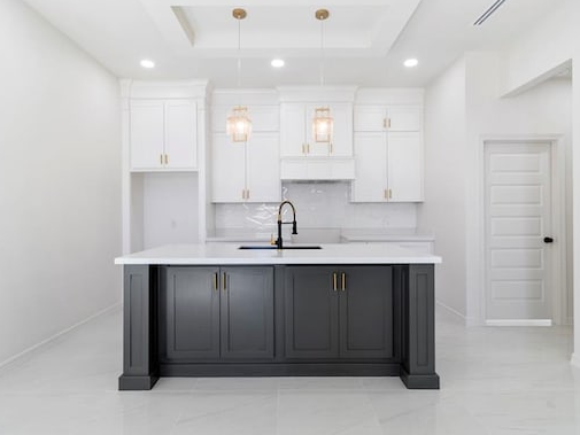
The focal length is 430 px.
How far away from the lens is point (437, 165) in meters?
5.31

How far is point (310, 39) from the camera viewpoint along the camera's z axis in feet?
13.7

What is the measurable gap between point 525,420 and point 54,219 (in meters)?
3.88

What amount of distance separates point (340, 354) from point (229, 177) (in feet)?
10.7

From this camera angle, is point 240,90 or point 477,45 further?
point 240,90

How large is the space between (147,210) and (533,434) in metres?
5.01

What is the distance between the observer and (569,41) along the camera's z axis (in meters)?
3.43

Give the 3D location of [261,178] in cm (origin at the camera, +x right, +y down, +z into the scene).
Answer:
(-38, -52, 569)

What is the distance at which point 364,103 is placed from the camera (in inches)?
227

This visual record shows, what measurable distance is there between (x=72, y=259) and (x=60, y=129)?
1.25 meters

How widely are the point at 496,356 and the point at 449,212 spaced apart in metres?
1.85

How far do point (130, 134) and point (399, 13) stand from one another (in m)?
3.53

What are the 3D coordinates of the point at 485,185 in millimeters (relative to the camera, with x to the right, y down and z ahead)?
(2059, -339, 4571)

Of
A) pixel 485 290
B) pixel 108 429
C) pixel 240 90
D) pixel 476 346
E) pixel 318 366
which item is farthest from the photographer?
pixel 240 90

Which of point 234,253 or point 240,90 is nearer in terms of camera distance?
point 234,253

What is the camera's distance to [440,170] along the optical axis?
205 inches

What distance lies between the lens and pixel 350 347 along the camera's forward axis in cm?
304

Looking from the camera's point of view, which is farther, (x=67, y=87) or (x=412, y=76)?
(x=412, y=76)

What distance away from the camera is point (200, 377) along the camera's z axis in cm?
304

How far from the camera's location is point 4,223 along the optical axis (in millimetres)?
3144

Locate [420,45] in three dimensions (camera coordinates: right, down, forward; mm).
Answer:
(1296, -1708, 4289)

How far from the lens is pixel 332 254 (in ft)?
10.1

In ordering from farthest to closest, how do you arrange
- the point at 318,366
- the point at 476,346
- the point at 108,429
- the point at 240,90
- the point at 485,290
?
the point at 240,90
the point at 485,290
the point at 476,346
the point at 318,366
the point at 108,429
